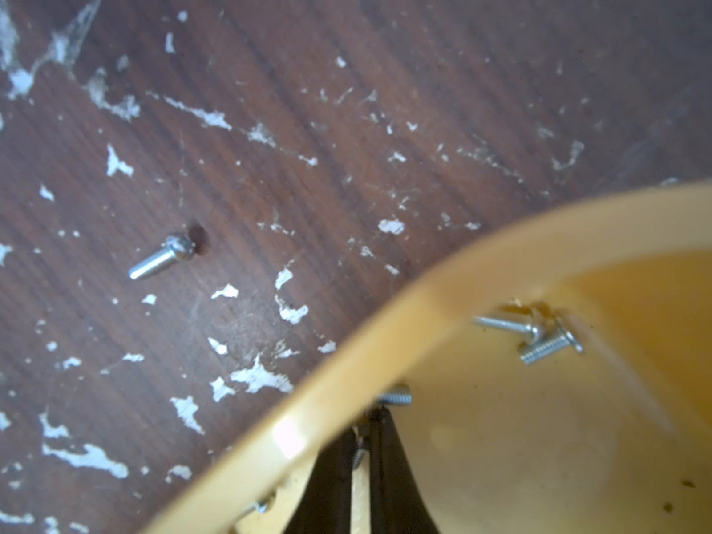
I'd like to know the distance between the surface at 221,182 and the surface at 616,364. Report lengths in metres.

0.133 metres

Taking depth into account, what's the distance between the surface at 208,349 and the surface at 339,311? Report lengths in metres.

0.047 metres

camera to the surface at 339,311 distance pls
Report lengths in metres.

0.097 metres

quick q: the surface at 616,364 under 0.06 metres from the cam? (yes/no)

No

